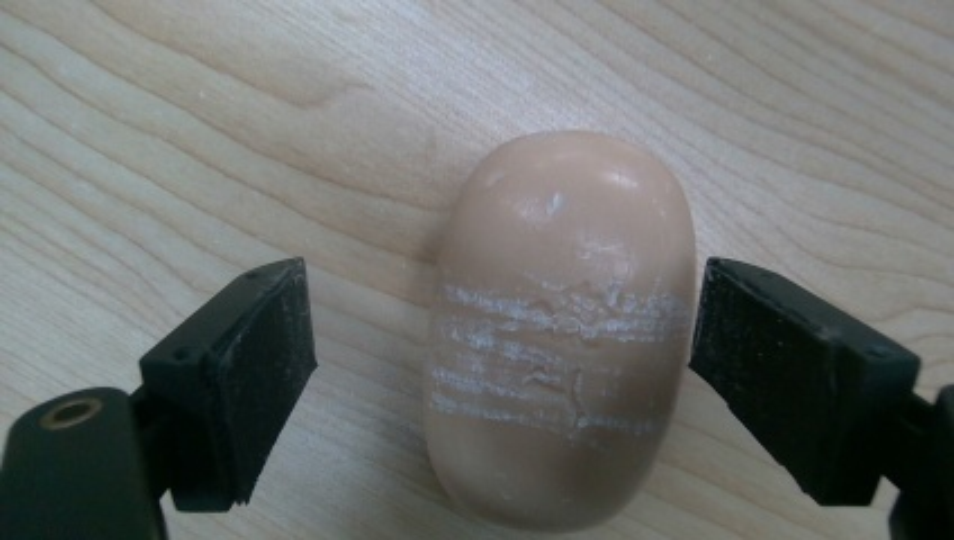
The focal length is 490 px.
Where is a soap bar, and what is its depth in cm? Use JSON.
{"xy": [563, 338], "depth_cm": 10.0}
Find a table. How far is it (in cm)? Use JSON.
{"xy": [169, 136], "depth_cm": 12.2}
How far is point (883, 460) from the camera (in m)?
0.07
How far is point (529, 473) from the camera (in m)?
0.10
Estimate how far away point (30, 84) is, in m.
0.12
